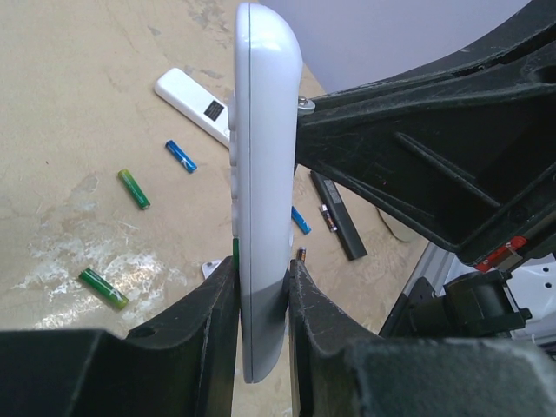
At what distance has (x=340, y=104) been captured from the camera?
113 millimetres

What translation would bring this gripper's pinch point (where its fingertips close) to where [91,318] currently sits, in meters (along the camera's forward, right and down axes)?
(0.114, -0.142, 0.059)

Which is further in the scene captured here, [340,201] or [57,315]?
[340,201]

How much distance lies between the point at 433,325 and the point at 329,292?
159 mm

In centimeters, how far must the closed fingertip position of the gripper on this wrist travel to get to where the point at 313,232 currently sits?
33.1

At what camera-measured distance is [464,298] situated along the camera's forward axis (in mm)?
423

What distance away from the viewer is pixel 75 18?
1.289 feet

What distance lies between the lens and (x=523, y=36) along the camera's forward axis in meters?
0.113

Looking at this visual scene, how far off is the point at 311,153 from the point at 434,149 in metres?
0.043

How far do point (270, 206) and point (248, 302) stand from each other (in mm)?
40

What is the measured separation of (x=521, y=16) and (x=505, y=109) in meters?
0.042

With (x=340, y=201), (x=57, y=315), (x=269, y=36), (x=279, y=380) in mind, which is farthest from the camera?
(x=340, y=201)

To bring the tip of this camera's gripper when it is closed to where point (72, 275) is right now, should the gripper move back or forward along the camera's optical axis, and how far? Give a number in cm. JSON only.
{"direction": "forward", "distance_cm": 11.9}

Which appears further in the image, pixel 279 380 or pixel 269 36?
pixel 279 380

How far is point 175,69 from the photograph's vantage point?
1.408 feet

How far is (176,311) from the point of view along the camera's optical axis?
8.9 centimetres

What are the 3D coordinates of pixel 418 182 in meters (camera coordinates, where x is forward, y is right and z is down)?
(0.123, 0.049, -0.010)

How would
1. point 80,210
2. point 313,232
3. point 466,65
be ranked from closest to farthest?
point 466,65 → point 80,210 → point 313,232

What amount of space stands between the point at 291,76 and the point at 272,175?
1.07 inches

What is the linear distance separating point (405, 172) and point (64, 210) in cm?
28.5

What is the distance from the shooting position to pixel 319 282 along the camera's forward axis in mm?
436

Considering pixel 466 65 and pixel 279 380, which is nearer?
pixel 466 65

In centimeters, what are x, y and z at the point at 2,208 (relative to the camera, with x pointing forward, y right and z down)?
(25.9, -21.8, -0.2)

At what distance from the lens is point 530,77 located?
10.1 centimetres

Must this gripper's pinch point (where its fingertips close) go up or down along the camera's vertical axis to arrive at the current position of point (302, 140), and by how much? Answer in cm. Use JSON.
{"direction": "up", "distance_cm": 4.7}

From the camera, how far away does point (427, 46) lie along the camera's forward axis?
621 mm

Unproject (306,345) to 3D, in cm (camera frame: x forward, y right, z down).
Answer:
(6.4, 0.4, 2.6)
